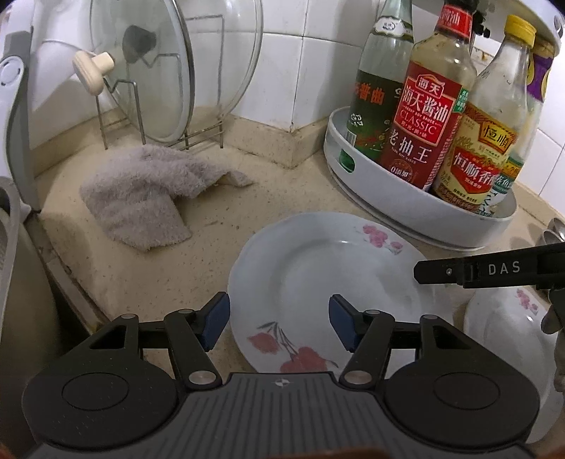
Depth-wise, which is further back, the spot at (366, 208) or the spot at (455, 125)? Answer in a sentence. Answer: Of the pair the spot at (366, 208) and the spot at (455, 125), the one farther out is the spot at (366, 208).
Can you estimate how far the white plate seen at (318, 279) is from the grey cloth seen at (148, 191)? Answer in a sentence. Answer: The grey cloth seen at (148, 191) and the white plate seen at (318, 279) sit about 16.9 cm from each other.
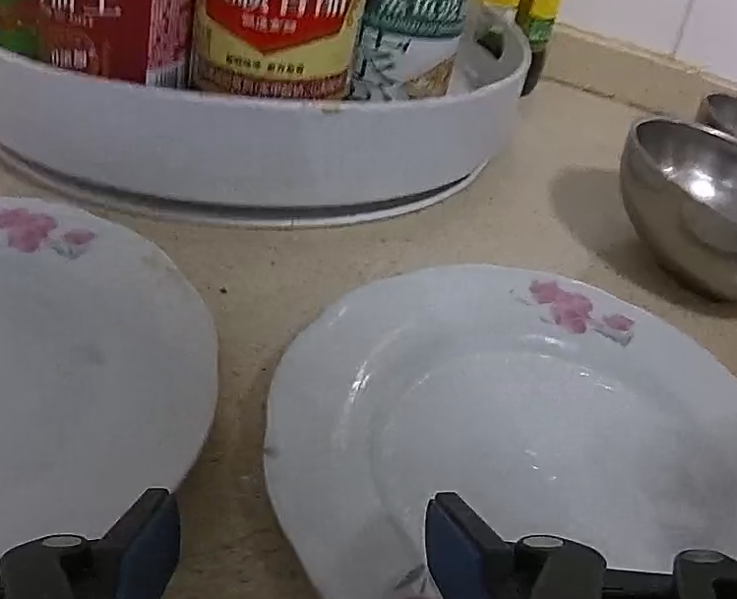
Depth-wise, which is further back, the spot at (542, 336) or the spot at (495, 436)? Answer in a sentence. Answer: Of the pair the spot at (542, 336) and the spot at (495, 436), the one farther out is the spot at (542, 336).
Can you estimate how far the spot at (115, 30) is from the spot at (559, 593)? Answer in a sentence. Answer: The spot at (559, 593) and the spot at (115, 30) sit about 23.7 cm from each other.
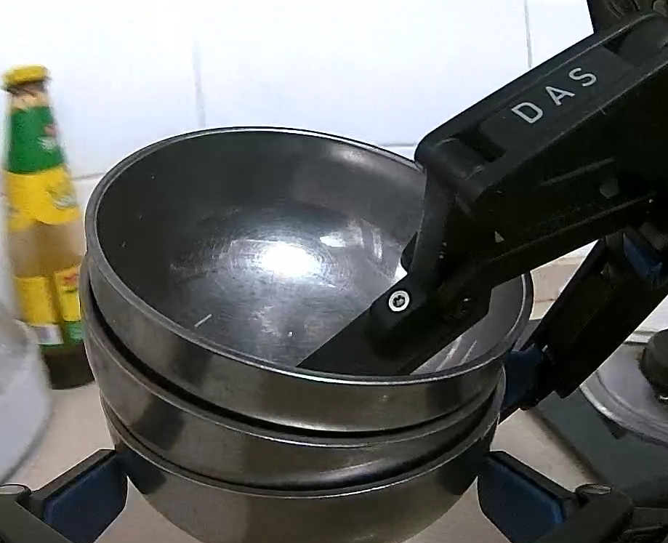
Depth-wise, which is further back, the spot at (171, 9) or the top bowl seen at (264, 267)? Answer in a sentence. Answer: Of the pair the spot at (171, 9) and the top bowl seen at (264, 267), the one farther out is the spot at (171, 9).
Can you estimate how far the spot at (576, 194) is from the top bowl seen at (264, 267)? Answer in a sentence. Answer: The top bowl seen at (264, 267) and the spot at (576, 194) sit about 9.4 cm from each other.
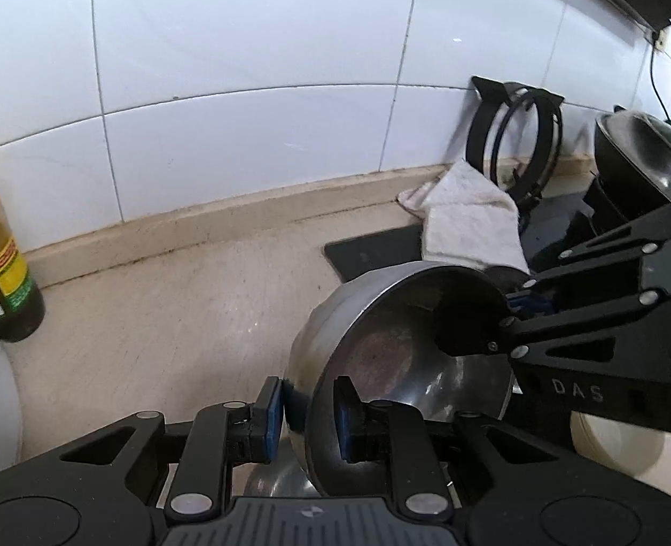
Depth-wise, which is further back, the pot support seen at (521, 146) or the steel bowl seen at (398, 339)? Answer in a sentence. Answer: Of the pair the pot support seen at (521, 146) and the steel bowl seen at (398, 339), the one farther out is the pot support.
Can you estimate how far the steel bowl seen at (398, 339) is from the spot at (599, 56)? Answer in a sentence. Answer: The spot at (599, 56) and the steel bowl seen at (398, 339) sit about 81.3 cm from each other.
